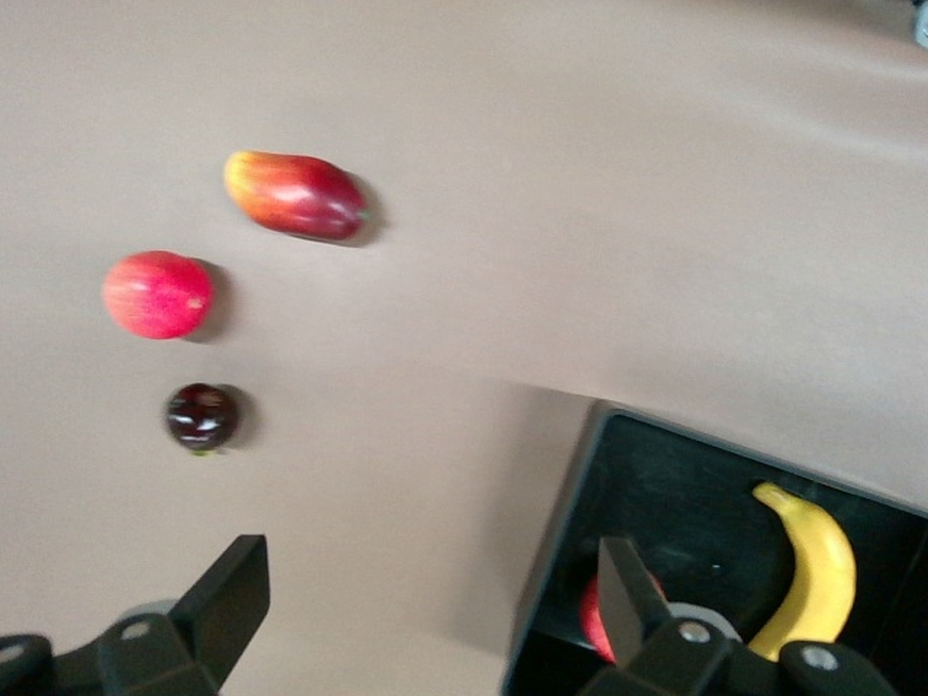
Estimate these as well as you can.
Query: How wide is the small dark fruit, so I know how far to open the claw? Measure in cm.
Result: 6.1 cm.
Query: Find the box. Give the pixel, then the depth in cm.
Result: <572, 551>, 50.5 cm
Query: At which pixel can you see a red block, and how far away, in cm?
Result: Not in this picture.
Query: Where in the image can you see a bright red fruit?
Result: <157, 295>
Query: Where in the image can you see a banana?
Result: <811, 573>
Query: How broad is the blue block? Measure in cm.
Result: Blue block not visible.
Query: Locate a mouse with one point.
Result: Not in frame.
